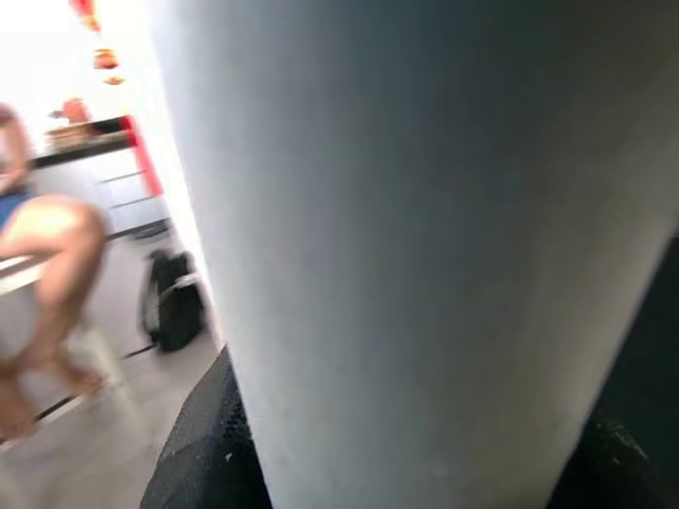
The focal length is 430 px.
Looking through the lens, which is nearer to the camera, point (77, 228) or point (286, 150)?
point (286, 150)

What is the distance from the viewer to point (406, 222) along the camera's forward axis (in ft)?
0.200

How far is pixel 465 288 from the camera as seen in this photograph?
64mm

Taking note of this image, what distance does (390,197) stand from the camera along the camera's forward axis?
0.197 ft

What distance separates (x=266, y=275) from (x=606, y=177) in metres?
0.054

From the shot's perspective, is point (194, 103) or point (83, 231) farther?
point (83, 231)

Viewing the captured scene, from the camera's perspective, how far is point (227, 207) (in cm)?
7.1

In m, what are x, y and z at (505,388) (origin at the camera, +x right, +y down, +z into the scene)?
(0.028, 0.023, 0.072)

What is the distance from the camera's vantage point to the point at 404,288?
0.065m

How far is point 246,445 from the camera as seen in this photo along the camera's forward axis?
0.220 ft

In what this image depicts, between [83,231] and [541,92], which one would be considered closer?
[541,92]

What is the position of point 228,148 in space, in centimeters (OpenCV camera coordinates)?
(-1.7, -1.6, 6.6)

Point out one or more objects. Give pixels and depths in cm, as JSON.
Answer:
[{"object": "seated person", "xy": [66, 235], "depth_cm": 97.9}]

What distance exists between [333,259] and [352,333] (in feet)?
0.043

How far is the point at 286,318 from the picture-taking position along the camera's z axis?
0.240 ft

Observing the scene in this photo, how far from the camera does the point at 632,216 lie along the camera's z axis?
6.5 cm

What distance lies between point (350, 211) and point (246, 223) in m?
0.019
